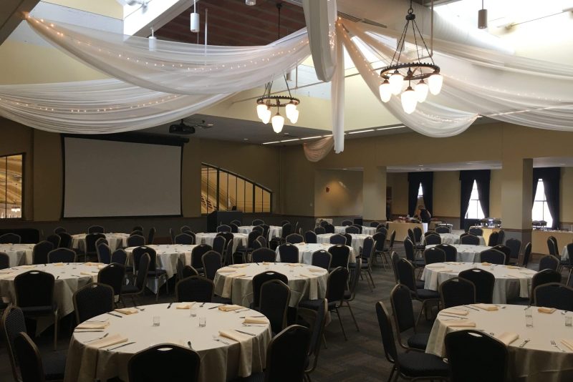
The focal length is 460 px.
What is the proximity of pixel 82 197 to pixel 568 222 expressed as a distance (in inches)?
726

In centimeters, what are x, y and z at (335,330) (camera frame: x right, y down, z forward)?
(72, 204, 680)

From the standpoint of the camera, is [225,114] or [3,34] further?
[225,114]

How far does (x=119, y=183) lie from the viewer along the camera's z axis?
15.3 m

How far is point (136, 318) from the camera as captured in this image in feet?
13.5

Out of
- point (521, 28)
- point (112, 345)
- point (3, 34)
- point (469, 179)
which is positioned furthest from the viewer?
point (469, 179)

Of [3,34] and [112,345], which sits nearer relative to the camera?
[112,345]

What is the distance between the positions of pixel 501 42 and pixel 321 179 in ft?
35.5

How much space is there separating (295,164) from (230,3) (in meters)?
11.8

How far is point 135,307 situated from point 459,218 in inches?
831

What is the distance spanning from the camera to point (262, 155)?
19859 millimetres

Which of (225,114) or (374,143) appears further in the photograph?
(374,143)

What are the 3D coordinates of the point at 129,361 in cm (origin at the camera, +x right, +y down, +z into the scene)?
(-97, 106, 287)

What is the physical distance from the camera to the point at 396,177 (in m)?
26.0

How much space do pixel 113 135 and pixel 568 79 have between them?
13132mm

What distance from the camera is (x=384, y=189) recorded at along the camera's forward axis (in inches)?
686

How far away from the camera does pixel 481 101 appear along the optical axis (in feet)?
20.1

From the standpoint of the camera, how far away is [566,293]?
16.9 feet

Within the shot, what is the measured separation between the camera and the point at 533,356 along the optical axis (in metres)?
3.46

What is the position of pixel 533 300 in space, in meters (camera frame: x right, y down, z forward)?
(3.07, 1.37, 5.77)

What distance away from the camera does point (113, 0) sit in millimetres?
10961

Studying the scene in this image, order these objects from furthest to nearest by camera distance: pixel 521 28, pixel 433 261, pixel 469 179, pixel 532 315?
1. pixel 469 179
2. pixel 521 28
3. pixel 433 261
4. pixel 532 315

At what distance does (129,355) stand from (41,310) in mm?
3102
